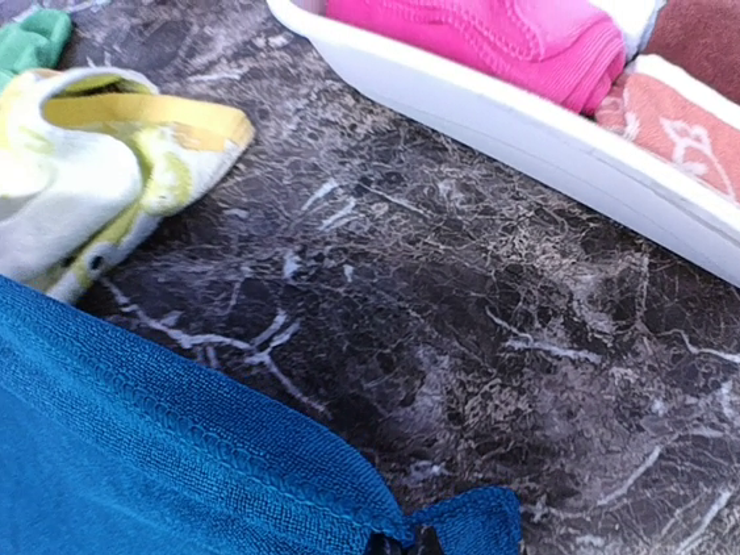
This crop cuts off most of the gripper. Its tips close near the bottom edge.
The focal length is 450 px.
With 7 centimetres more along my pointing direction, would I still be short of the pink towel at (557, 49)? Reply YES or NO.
YES

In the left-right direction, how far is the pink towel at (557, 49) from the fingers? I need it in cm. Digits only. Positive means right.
+6.7

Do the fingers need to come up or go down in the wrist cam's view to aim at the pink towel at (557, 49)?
up

